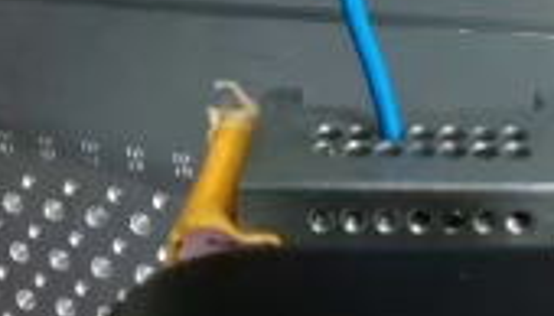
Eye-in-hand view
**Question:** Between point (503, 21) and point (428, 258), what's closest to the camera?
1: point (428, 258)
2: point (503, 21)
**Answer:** 1

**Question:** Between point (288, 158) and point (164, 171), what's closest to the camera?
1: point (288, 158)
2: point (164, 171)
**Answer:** 1

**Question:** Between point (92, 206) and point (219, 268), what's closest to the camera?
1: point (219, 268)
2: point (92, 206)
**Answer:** 1

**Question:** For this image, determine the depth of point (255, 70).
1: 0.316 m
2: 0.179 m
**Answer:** 1

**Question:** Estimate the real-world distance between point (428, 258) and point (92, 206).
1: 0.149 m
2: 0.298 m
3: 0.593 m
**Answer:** 2

